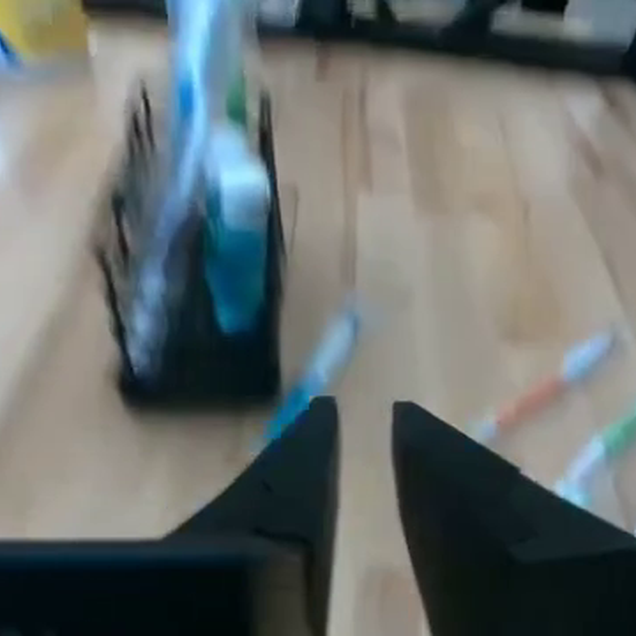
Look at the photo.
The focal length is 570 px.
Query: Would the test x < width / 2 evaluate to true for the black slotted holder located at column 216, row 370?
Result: yes
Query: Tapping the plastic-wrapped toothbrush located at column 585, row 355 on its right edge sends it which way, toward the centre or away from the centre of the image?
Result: toward the centre
